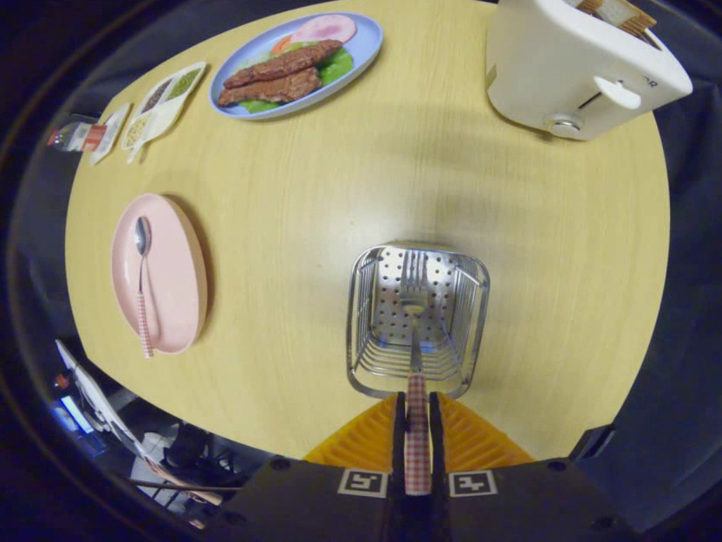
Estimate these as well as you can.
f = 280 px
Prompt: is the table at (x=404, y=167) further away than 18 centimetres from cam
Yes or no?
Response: yes

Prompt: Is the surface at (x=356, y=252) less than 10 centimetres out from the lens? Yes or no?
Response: no

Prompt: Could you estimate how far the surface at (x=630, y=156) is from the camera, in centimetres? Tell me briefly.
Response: The distance between the lens and the surface at (x=630, y=156) is 17.8 centimetres.

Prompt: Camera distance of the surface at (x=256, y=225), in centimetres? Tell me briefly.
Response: Along the camera's viewing axis, the surface at (x=256, y=225) is 26.7 centimetres out.

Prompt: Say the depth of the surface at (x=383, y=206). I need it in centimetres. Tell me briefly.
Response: From the lens, the surface at (x=383, y=206) is about 24.2 centimetres away.

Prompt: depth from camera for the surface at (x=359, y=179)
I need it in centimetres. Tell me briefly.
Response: The surface at (x=359, y=179) sits 24.3 centimetres from the camera.

